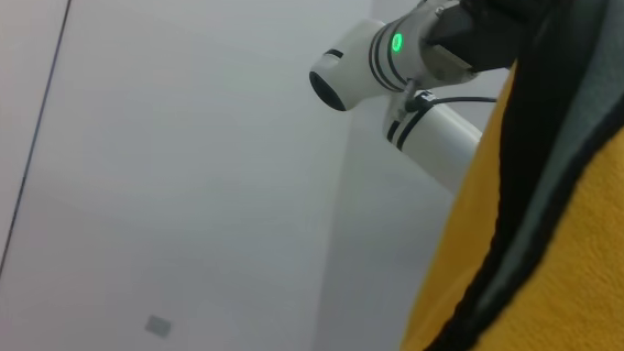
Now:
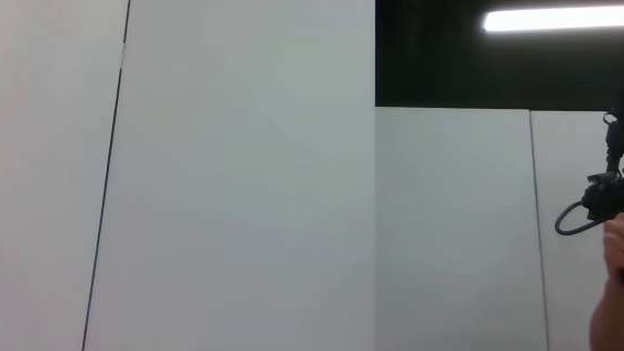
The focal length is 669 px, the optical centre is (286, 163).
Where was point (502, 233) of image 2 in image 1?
[470, 117]
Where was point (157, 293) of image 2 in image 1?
[120, 96]
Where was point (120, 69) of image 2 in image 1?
out of view
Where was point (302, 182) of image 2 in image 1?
[290, 7]
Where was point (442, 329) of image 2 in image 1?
[394, 200]
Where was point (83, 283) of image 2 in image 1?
[39, 69]
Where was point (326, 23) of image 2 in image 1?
out of view
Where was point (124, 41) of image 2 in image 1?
out of view
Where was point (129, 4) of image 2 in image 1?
out of view
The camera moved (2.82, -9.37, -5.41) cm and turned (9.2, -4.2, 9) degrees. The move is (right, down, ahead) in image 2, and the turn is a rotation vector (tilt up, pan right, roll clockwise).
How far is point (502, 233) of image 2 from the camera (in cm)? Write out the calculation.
In image 1: (470, 117)
Lens distortion: small
With the camera's turn undone = (470, 117) rotated by (-9.2, 4.2, -9) degrees = (522, 192)
Parallax in y = 192 - 233 = -41 px
Pixels from centre = 192 - 163 = 29 px
Depth = (focal length * move down - pixels from centre * move ahead) / parallax = (669 * (-9.37) - 29 * (-5.41)) / (-41) = (-6268.53 - (-156.89)) / (-41) = -6111.64 / (-41) = 149.1 cm
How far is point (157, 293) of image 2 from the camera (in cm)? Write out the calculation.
In image 1: (120, 96)
Lens distortion: small
With the camera's turn undone = (120, 96) rotated by (-9.2, 4.2, -9) degrees = (171, 226)
Parallax in y = 226 - 293 = -67 px
Pixels from centre = 226 - 163 = 63 px
Depth = (focal length * move down - pixels from centre * move ahead) / parallax = (669 * (-9.37) - 63 * (-5.41)) / (-67) = (-6268.53 - (-340.83)) / (-67) = -5927.7 / (-67) = 88.5 cm
